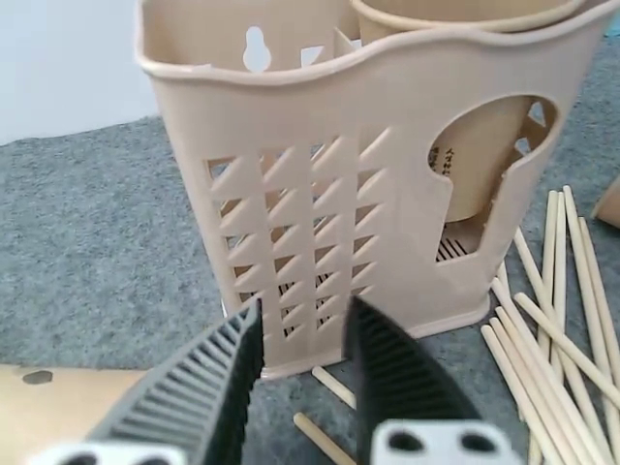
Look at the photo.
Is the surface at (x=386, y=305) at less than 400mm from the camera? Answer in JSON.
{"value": true}
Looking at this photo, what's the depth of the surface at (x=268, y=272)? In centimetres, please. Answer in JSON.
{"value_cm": 16.7}
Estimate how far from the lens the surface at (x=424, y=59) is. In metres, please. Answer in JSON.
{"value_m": 0.122}
